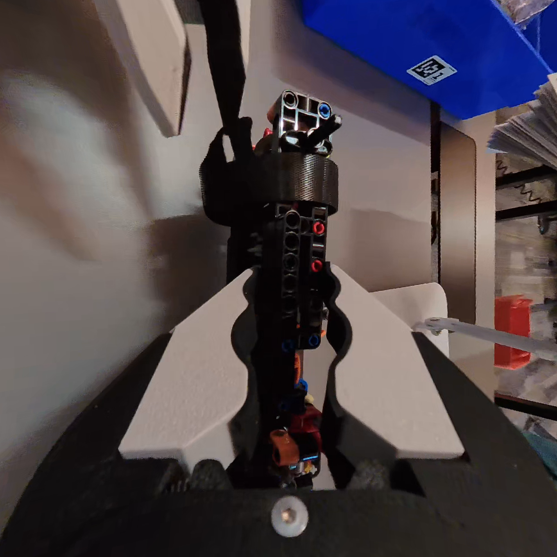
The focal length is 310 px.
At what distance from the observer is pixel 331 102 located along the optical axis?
0.276m

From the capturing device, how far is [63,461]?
2.36 inches

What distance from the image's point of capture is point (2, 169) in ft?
0.509

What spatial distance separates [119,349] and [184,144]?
128 mm

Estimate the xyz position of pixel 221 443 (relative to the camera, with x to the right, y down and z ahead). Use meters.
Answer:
(-0.012, 0.036, 0.066)

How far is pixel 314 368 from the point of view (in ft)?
0.837

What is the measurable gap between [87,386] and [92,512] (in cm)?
13.6

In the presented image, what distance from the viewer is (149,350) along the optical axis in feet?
0.284

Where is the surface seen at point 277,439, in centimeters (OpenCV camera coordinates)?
(0.0, 6.1, 11.3)

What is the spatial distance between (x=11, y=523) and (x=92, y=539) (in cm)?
1.7

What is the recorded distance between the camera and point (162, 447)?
6.2 cm

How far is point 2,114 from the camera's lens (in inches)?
6.17

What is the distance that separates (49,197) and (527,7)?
1.384 ft

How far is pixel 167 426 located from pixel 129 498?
0.014 m

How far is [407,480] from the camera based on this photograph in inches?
2.30

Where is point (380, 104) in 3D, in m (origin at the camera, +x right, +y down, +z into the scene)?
(0.100, -0.165, 0.313)

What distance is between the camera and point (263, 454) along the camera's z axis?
0.383 ft
